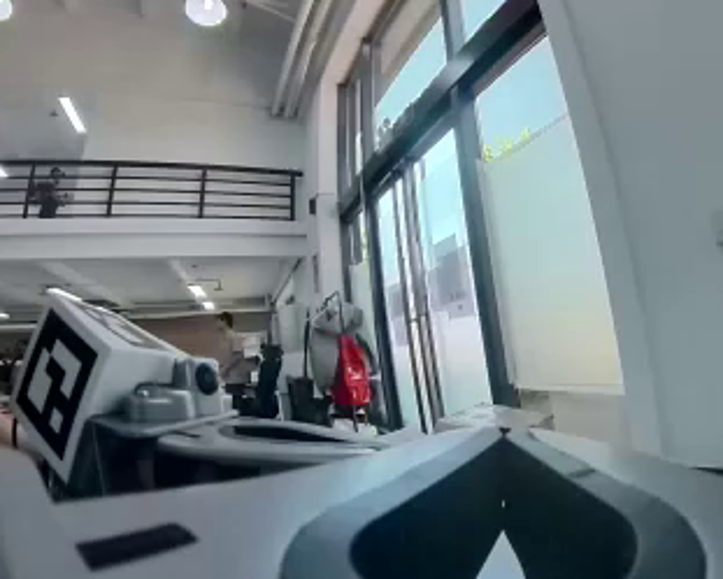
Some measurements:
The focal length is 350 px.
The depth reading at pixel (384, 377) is three hundred twenty-five centimetres.
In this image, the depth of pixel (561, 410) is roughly one hundred fifty-one centimetres.
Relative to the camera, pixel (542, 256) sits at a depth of one hundred forty-seven centimetres.
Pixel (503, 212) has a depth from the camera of one hundred seventy-two centimetres.
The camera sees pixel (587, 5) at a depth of seventy-six centimetres.
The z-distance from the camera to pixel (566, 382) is one hundred forty centimetres.
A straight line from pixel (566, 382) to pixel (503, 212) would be ninety-four centimetres long.
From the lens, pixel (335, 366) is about three hundred eight centimetres away.
